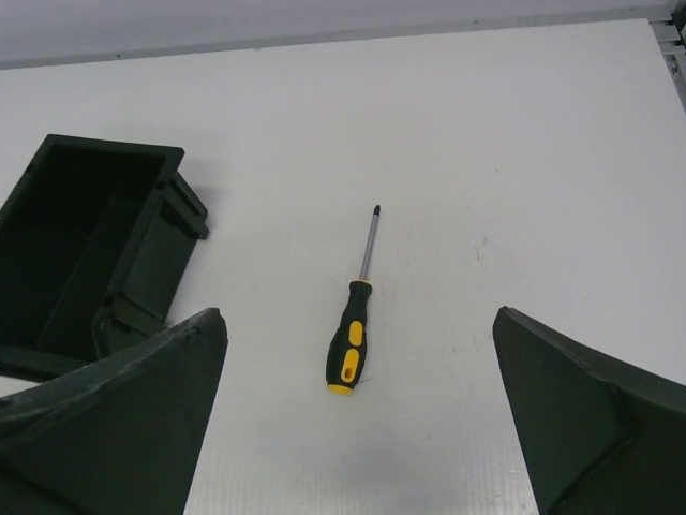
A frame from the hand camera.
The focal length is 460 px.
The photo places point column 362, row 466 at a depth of 30.7 cm.
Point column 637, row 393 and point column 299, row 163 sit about 37.6 cm from each other.
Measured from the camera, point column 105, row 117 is 48.7 cm away.
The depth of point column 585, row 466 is 8.8 cm.
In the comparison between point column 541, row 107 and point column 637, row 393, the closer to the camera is point column 637, row 393.
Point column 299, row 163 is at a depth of 42.5 cm.
